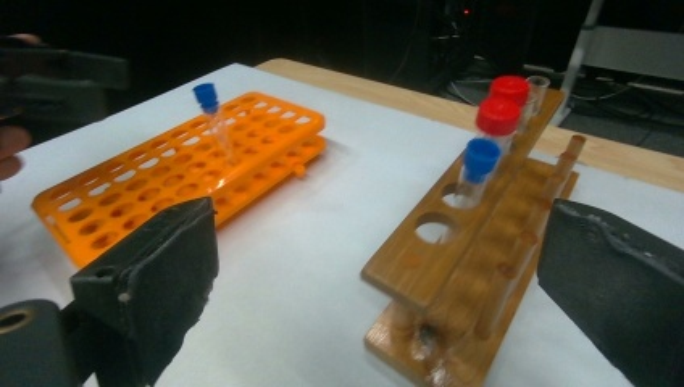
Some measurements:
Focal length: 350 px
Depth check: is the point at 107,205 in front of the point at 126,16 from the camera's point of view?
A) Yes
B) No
A
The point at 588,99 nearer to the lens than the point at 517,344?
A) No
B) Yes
A
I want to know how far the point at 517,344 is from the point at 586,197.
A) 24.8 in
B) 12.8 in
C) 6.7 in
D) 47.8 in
C
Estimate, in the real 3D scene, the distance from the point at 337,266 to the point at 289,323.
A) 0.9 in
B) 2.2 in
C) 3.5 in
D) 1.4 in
B
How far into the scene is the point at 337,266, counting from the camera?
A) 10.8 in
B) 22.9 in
A
